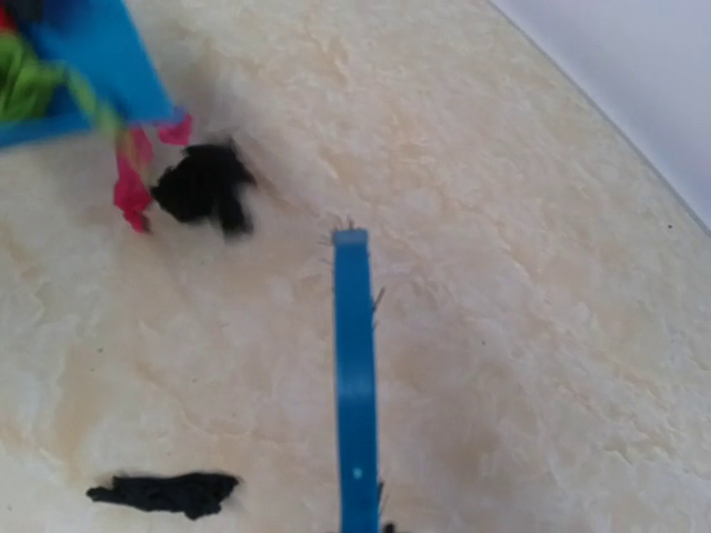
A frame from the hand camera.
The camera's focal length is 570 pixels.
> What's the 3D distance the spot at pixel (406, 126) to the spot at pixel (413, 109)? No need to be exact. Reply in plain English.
Just about 2 cm.
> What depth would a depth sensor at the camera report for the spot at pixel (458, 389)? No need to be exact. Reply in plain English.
About 33 cm from the camera.
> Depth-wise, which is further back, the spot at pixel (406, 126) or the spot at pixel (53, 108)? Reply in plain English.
I think the spot at pixel (406, 126).
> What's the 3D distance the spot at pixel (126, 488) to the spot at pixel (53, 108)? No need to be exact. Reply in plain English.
They're about 17 cm apart.
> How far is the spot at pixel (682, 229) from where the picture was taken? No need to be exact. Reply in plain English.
The spot at pixel (682, 229) sits about 48 cm away.
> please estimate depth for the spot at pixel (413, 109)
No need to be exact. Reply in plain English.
41 cm.
